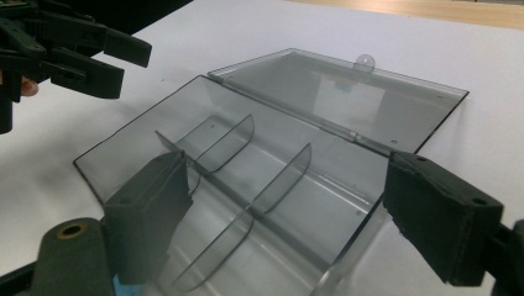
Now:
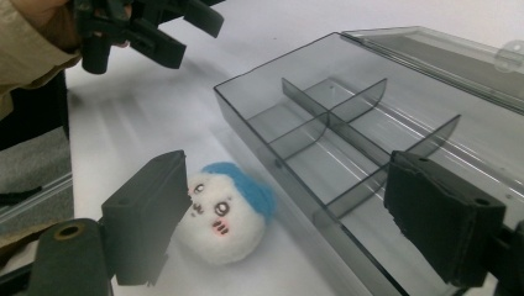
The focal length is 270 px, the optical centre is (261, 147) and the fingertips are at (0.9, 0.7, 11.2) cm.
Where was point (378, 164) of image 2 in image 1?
[243, 207]
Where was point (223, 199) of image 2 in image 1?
out of view
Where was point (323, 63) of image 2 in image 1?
[197, 105]
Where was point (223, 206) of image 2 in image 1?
out of view
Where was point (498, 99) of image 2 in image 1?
[327, 127]
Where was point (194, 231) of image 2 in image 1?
out of view
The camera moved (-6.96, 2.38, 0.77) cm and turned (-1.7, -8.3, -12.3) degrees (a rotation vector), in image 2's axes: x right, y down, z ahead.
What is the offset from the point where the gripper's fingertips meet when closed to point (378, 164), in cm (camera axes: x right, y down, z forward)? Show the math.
Match in image 1: (243, 207)
Lens distortion: small
Without the rotation = (243, 207) rotated by (1.7, 8.3, 12.3) degrees = (270, 198)
Shift in x = 270 - 378 = -108 px
Pixels from centre = 270 - 261 = 9 px
Depth = (focal length · move right - pixels from centre · move ahead) / shift = (270 · (-6.96) - 9 · 0.77) / (-108) = (-1879.2 - 6.93) / (-108) = -1886.13 / (-108) = 17.5 cm
Right of the camera = (x - centre x) · depth / focal length = (378 - 261) · 17.5 / 270 = 7.6 cm
Down from the camera = (y - centre y) · depth / focal length = (164 - 147) · 17.5 / 270 = 1.1 cm
From the fingertips = (right, down, depth) - fingertips = (7.6, 1.1, 17.5) - (0.9, 0.7, 11.2) = (6.7, 0.4, 6.3) cm
Would the fingertips close on that exact spot? no
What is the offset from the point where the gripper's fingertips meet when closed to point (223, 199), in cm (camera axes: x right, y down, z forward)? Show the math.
Match in image 1: out of view, so can't triangulate
Depth ≈ 14.5 cm
Right of the camera = (x - centre x) · depth / focal length = (223 - 261) · 14.5 / 270 = -2.0 cm
Down from the camera = (y - centre y) · depth / focal length = (199 - 147) · 14.5 / 270 = 2.8 cm
From the fingertips = (right, down, depth) - fingertips = (-2.0, 2.8, 14.5) - (0.9, 0.7, 11.2) = (-2.9, 2.1, 3.3) cm
Would the fingertips close on that exact spot? no
